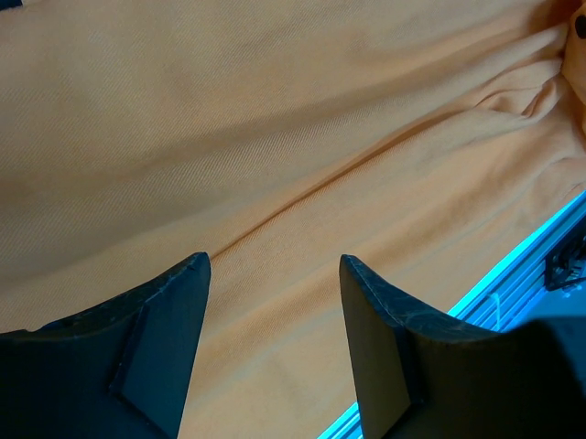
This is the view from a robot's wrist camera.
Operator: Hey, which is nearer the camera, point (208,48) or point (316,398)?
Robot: Of point (208,48) and point (316,398), nearest the camera position is point (208,48).
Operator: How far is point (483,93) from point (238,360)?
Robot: Point (483,93) and point (238,360) are 30.3 centimeters apart.
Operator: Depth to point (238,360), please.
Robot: Looking through the camera, point (238,360) is about 25.9 centimeters away.
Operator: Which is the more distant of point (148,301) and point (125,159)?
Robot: For point (148,301) versus point (125,159), the deeper object is point (125,159).
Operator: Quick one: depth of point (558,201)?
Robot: From where the picture was taken, point (558,201) is about 46.7 centimeters away.
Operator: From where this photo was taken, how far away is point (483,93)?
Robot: The z-distance from the camera to point (483,93) is 31.3 centimeters.
